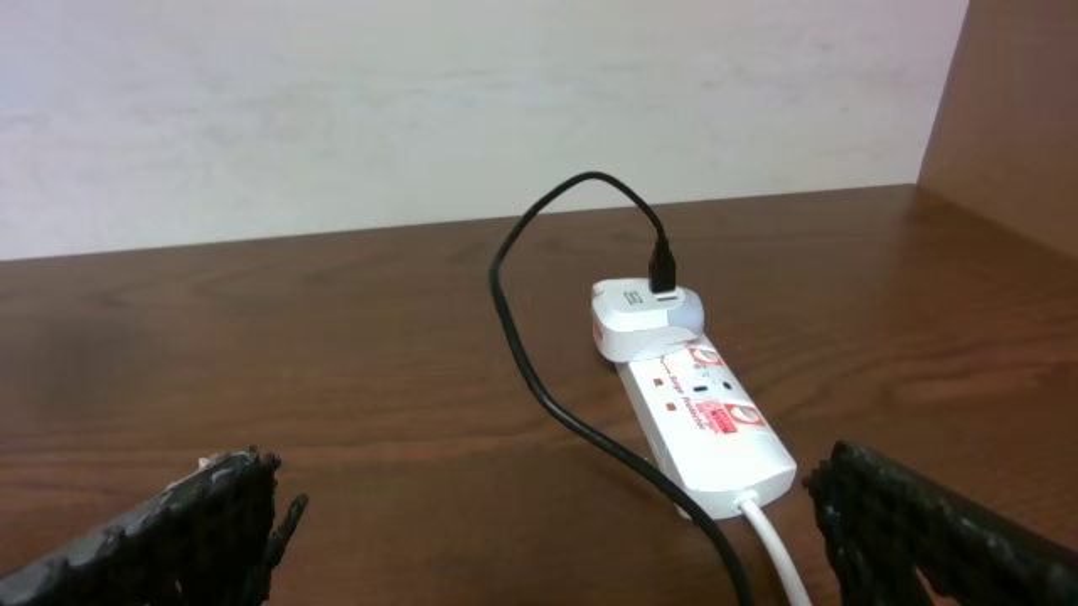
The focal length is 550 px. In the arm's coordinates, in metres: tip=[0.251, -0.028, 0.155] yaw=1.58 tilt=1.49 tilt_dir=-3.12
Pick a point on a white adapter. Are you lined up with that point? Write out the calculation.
White adapter: pixel (644, 318)
Where the gripper would land, going straight down: below the picture
Offset right in the picture ≈ 0.060 m
Offset up in the picture ≈ 0.224 m
Picture right, in the arm's axes = (cos(yaw), sin(yaw)) = (cos(1.58), sin(1.58)) = (-0.009, 1.000)
Picture up, in the arm's axes = (-sin(yaw), cos(yaw)) = (-1.000, -0.009)
Move = offset right × picture right + offset up × picture up = 0.060 × (-0.009, 1.000) + 0.224 × (-1.000, -0.009) = (-0.225, 0.058) m
Goal = tip + move = (0.251, -0.028) + (-0.225, 0.058) = (0.026, 0.030) m
Distance to move = √((-0.225)² + 0.058²) = 0.232 m
Lined up (within 0.02 m)? 0.232 ≥ 0.02, so no
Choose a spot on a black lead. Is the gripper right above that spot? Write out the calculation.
Black lead: pixel (514, 339)
Where the gripper would land, going straight down: below the picture
Offset right in the picture ≈ -0.025 m
Offset up in the picture ≈ 0.279 m
Picture right, in the arm's axes = (cos(yaw), sin(yaw)) = (cos(1.58), sin(1.58)) = (-0.009, 1.000)
Picture up, in the arm's axes = (-sin(yaw), cos(yaw)) = (-1.000, -0.009)
Move = offset right × picture right + offset up × picture up = -0.025 × (-0.009, 1.000) + 0.279 × (-1.000, -0.009) = (-0.279, -0.028) m
Goal = tip + move = (0.251, -0.028) + (-0.279, -0.028) = (-0.028, -0.056) m
Distance to move = √((-0.279)² + (-0.028)²) = 0.280 m
Lined up (within 0.02 m)? 0.280 ≥ 0.02, so no
